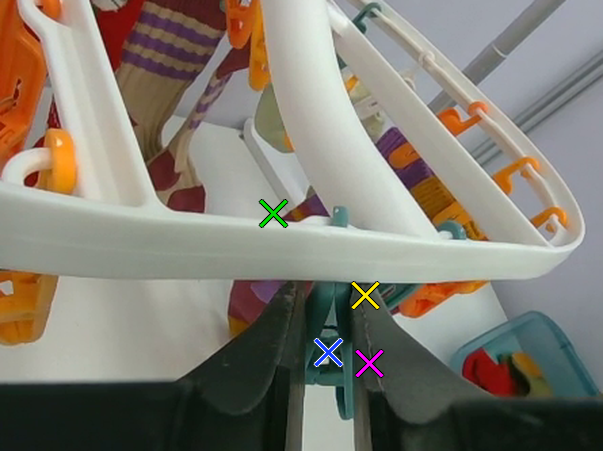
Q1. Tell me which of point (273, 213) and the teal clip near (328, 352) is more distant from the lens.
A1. point (273, 213)

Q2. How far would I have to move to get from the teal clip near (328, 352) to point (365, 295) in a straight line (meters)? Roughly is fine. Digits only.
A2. 0.02

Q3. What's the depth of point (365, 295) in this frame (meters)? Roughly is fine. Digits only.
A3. 0.13

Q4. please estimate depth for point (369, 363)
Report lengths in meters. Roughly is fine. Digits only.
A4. 0.09

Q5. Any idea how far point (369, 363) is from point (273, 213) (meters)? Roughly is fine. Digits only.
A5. 0.66

